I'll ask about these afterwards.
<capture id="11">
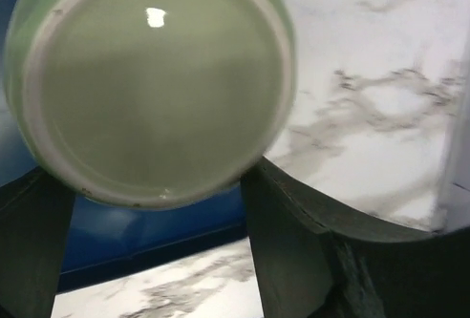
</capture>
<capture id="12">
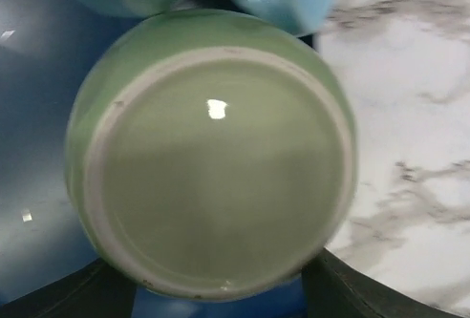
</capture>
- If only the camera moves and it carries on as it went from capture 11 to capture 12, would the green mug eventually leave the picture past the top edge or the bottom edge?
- The bottom edge.
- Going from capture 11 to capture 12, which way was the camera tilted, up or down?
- Up.
